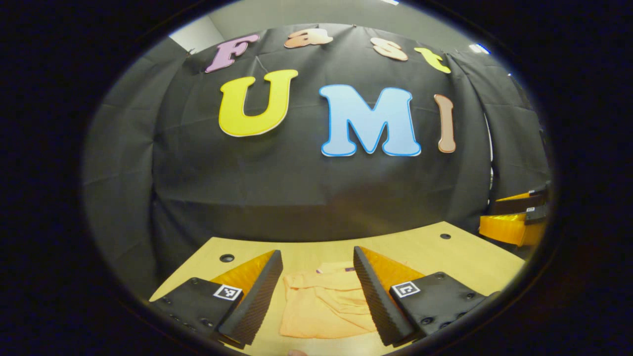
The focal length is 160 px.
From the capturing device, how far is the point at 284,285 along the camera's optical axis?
0.344 metres

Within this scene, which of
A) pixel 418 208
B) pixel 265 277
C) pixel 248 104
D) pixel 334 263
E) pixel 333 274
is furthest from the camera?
pixel 418 208

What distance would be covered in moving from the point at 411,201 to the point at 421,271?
35.3 centimetres

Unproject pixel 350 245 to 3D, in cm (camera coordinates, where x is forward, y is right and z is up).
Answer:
(56.1, 13.1, -27.4)

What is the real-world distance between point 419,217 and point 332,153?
1.737 feet

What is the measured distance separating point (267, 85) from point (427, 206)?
3.093 ft

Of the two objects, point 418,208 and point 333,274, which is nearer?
point 333,274

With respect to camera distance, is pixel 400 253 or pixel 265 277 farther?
pixel 400 253

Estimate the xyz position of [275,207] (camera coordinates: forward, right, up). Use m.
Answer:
(0.559, -0.150, -0.101)

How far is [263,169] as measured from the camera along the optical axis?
54.5 centimetres

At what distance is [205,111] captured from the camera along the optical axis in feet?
1.694

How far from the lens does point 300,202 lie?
561 mm

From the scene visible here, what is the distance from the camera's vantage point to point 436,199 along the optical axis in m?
0.609

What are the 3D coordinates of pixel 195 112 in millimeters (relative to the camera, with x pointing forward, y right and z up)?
(513, -578, 381)

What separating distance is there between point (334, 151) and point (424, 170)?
41.7 cm

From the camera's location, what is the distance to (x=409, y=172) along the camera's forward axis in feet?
1.872

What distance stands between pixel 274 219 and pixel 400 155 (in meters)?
0.564

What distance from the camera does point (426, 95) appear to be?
0.519 m

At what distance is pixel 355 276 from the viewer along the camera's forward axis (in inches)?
14.13

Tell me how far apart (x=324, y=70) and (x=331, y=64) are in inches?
2.18

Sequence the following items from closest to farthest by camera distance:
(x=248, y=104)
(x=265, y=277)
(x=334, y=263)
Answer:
1. (x=265, y=277)
2. (x=334, y=263)
3. (x=248, y=104)

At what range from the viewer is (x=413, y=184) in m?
0.583

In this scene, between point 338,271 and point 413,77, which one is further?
point 413,77
